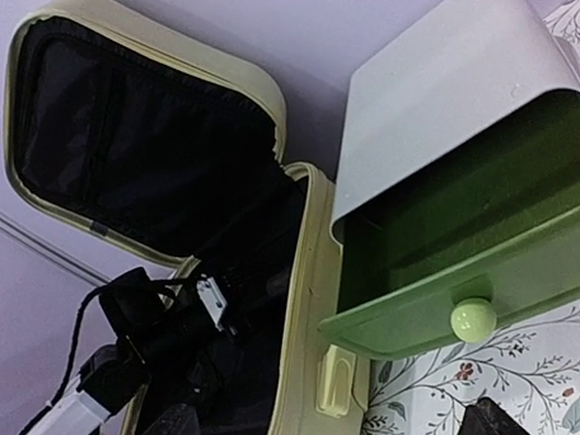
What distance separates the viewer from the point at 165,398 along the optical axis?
615 mm

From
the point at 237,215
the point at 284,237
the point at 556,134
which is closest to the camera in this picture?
the point at 556,134

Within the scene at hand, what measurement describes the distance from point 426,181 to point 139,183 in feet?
1.48

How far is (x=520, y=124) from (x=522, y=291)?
142 millimetres

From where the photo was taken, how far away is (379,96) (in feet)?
1.10

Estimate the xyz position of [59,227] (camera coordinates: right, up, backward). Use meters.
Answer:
(-0.534, -0.025, -0.908)

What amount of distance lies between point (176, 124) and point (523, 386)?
0.48 metres

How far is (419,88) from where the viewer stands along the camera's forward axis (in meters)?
0.29

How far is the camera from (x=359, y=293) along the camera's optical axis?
0.981 feet

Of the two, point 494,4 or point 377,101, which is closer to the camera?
point 494,4

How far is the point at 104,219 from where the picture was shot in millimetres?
712

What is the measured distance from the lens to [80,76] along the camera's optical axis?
19.24 inches

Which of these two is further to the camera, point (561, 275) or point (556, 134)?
point (556, 134)

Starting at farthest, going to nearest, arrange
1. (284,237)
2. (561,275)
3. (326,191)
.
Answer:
1. (284,237)
2. (326,191)
3. (561,275)

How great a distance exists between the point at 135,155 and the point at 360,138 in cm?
37.8

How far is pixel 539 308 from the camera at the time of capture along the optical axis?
19.8 centimetres

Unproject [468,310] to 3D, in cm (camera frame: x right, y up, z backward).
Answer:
(8.8, -4.7, -19.9)

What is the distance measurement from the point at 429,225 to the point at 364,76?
0.525ft

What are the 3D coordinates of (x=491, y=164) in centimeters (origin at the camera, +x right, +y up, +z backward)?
(14.4, 3.7, -28.6)

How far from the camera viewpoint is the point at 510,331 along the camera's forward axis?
0.30 metres

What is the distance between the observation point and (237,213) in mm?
626

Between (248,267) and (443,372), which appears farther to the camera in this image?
(248,267)

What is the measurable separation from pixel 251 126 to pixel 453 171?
285mm
